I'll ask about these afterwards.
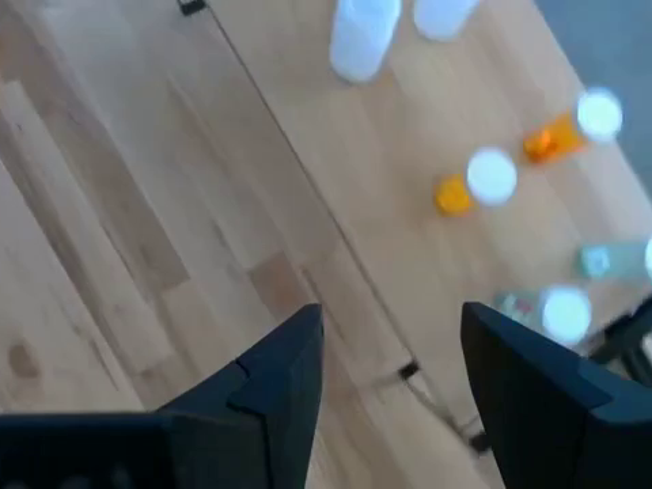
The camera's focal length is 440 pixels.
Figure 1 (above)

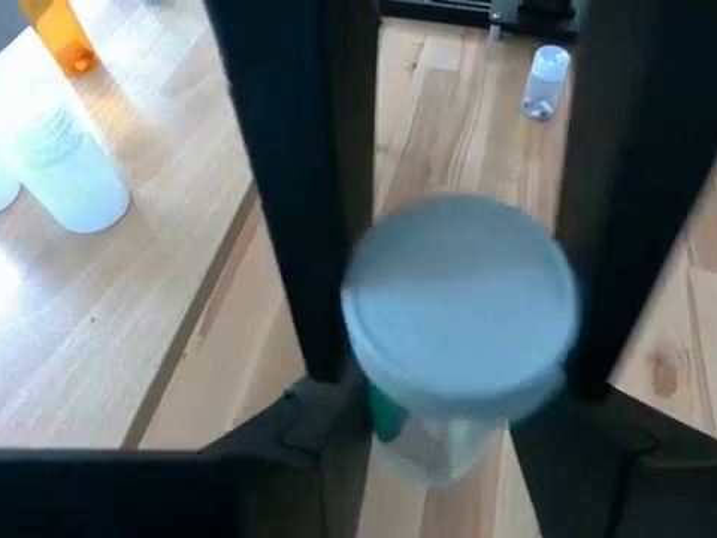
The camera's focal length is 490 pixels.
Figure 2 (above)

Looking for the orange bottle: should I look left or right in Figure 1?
Right

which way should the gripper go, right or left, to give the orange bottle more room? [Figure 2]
Right

